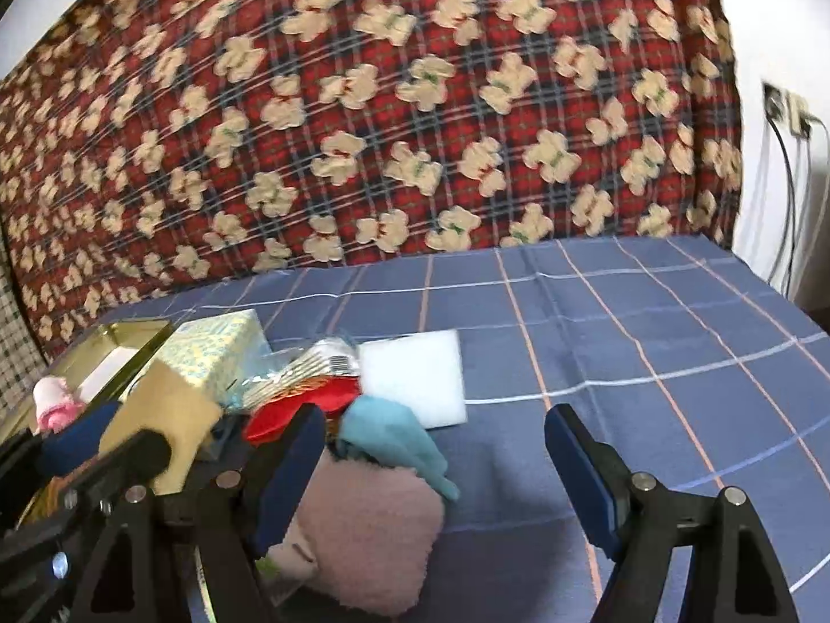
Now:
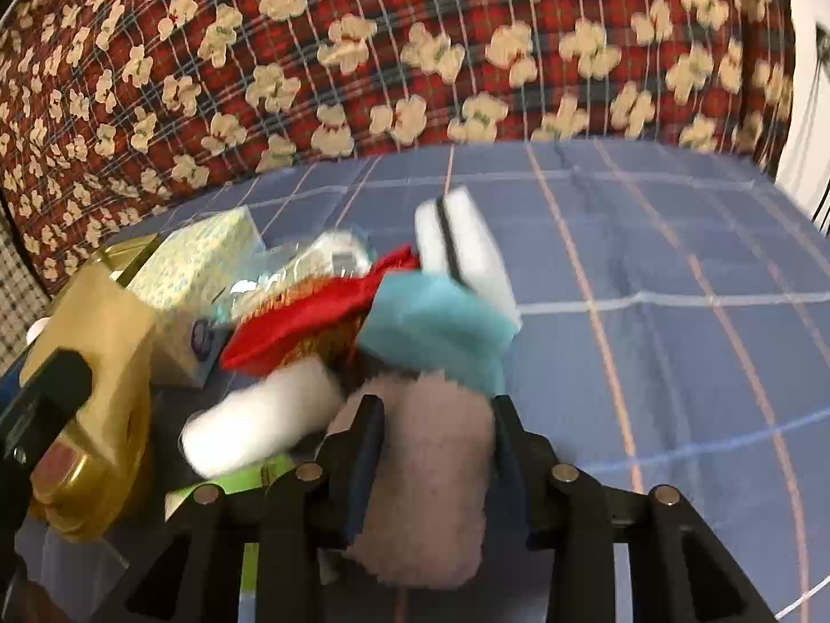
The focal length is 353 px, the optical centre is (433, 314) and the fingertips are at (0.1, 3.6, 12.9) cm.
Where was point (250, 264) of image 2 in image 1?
[258, 360]
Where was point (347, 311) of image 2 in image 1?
[343, 406]
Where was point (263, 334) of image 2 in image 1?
[276, 420]
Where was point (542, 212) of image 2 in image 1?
[507, 316]
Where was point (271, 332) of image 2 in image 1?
[283, 419]
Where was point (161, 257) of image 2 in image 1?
[177, 345]
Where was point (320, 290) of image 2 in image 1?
[322, 387]
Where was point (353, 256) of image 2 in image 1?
[347, 359]
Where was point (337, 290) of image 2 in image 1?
[336, 388]
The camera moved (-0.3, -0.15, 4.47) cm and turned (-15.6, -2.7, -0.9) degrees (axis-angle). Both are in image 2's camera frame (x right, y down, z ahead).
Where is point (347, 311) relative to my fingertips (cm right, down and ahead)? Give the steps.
Same point in image 1: (343, 406)
Lens distortion: too large to triangulate
Depth ≈ 15.2 cm
Right of the camera = (x - centre x) × depth / focal length = (347 - 433) × 15.2 / 353 = -3.7 cm
Down from the camera = (y - centre y) × depth / focal length = (311 - 314) × 15.2 / 353 = -0.1 cm
Offset = (right, down, depth) - fingertips = (-3.7, -0.1, 15.2) - (0.1, 3.6, 12.9) = (-3.8, -3.7, 2.3) cm
Between the fingers? no
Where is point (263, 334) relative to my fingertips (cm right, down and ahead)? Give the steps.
Same point in image 1: (276, 420)
Lens distortion: too large to triangulate
Depth ≈ 13.7 cm
Right of the camera ≈ -7.2 cm
Down from the camera ≈ 0.9 cm
Offset = (right, down, depth) - fingertips = (-7.2, 0.9, 13.7) - (0.1, 3.6, 12.9) = (-7.3, -2.7, 0.8) cm
Between the fingers? no
